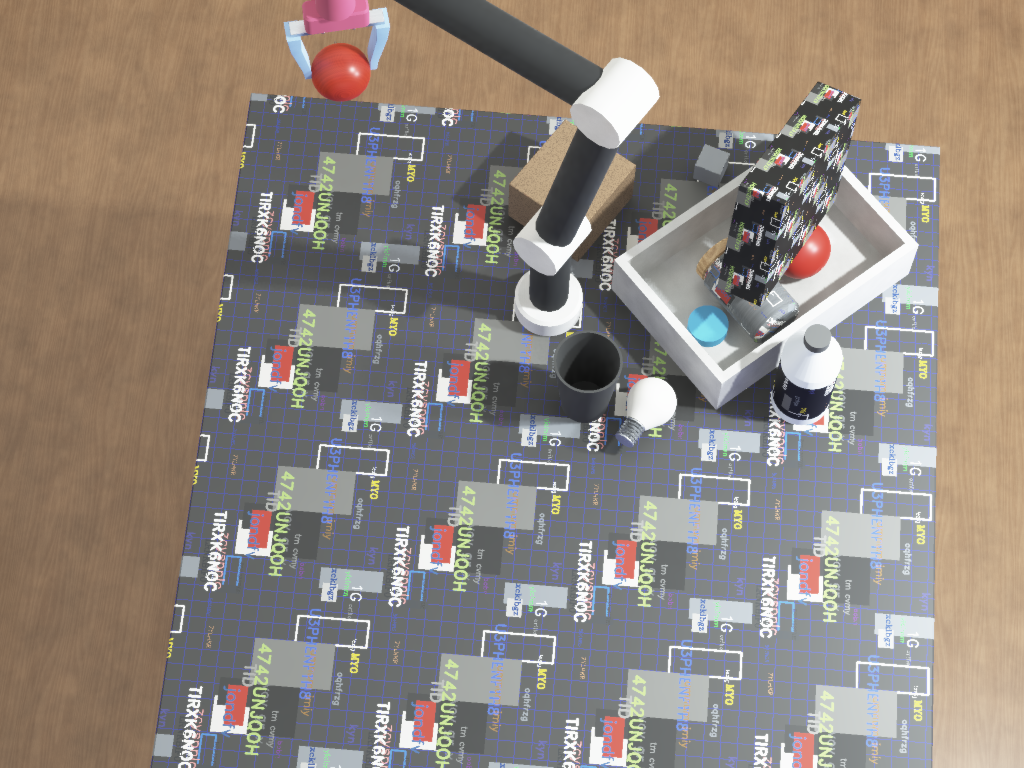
In camera coordinates, the block at <711, 165> has a depth of 297 centimeters.
The straight-line distance between the box at <788, 193> and the bottle at <806, 375> is 21 centimeters.
The photo places the box at <788, 193> at a depth of 269 centimeters.
